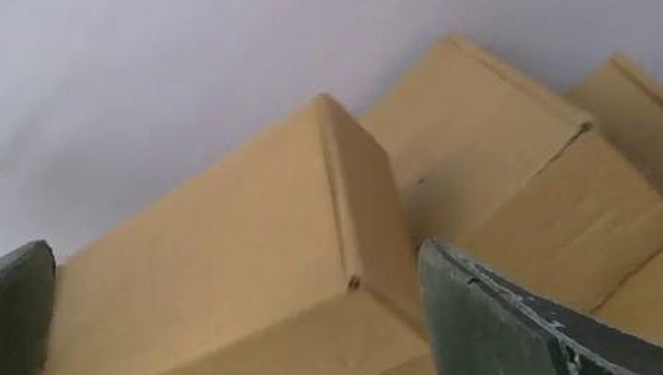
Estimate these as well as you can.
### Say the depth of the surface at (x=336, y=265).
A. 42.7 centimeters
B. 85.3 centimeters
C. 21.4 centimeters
C

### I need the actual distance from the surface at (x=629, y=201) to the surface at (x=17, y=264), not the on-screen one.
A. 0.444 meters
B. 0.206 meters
B

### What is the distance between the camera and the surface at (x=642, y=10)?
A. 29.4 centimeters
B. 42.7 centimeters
B

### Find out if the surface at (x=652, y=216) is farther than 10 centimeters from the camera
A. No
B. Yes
B

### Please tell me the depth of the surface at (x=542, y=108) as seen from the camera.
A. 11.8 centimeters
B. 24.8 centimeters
B

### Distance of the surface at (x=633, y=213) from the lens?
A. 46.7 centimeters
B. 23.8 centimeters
B

